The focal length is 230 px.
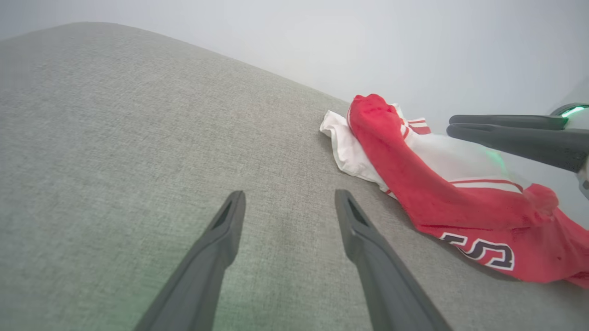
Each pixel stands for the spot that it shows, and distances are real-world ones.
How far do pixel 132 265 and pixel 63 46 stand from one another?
28.5 centimetres

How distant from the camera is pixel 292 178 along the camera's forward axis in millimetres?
192

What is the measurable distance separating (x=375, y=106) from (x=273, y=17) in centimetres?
39.4

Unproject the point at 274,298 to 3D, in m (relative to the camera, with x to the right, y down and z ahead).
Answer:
(-0.011, 0.071, 0.129)

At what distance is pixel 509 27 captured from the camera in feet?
1.441

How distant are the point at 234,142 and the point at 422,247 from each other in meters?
0.185

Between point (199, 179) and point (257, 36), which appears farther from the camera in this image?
point (257, 36)

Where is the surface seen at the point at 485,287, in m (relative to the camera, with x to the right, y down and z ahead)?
(0.162, 0.096, 0.183)

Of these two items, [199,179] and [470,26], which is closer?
[199,179]

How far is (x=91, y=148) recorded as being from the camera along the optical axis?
0.500 feet

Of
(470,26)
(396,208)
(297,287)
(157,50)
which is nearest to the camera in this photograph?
(297,287)

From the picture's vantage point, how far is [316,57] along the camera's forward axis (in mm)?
514

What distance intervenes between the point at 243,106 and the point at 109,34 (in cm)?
23.0

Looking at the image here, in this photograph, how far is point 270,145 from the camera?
0.212 m

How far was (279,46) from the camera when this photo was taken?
1.647 feet

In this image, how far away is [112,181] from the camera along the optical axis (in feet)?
0.463

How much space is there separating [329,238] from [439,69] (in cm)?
54.9

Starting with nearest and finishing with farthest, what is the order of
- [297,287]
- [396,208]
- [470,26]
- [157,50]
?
[297,287]
[396,208]
[157,50]
[470,26]

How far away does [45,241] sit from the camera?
0.357ft

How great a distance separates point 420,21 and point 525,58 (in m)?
0.268

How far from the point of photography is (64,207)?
122 millimetres

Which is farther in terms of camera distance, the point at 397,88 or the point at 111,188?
the point at 397,88

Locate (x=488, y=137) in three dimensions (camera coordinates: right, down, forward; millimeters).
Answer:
(148, -29, 167)
